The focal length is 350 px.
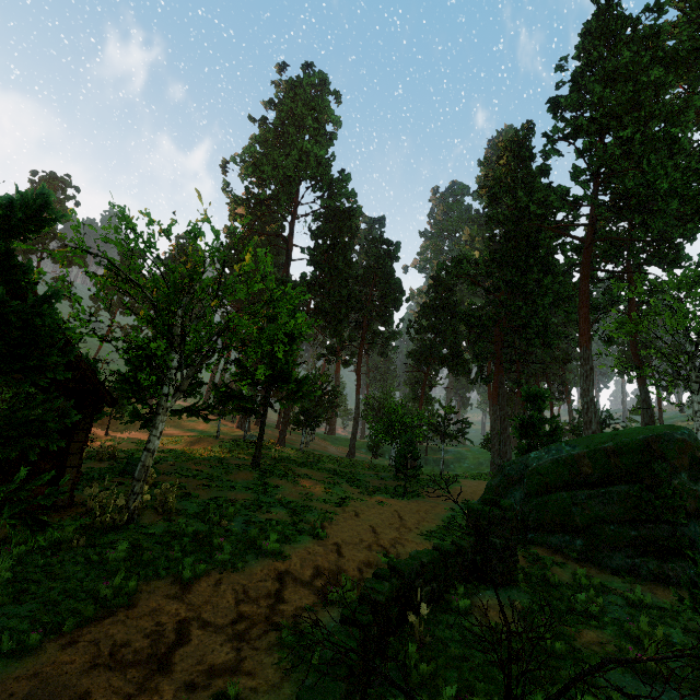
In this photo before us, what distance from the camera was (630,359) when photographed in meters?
52.9

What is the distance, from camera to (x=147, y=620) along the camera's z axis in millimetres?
6340

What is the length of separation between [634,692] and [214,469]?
1778 centimetres

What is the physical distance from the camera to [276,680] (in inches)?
205

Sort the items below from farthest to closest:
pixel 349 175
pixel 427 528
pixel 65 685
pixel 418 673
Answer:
pixel 349 175 > pixel 427 528 > pixel 418 673 > pixel 65 685

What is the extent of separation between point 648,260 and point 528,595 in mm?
41503

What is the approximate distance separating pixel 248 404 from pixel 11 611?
45.8 ft

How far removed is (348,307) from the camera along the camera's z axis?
1594 inches

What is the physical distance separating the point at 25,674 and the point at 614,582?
46.8 ft

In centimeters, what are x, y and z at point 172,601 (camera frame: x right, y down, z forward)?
(-361, 509, 710)

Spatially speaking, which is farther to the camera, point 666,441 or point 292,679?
point 666,441

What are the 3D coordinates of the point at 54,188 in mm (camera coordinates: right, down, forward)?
(-45224, -24660, 53500)

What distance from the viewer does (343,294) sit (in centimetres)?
4088

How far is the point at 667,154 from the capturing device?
28016 millimetres

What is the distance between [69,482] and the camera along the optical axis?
10.6 m

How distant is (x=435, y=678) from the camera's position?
5.64 m

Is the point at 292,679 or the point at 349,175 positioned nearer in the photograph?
the point at 292,679

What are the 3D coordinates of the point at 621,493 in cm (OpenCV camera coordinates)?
(942, 498, 1212)

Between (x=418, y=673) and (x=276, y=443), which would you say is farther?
(x=276, y=443)

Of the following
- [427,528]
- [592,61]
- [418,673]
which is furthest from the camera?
[592,61]

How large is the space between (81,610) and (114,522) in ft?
14.7

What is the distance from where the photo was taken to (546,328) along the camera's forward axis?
3162 centimetres

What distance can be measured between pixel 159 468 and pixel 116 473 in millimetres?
2127
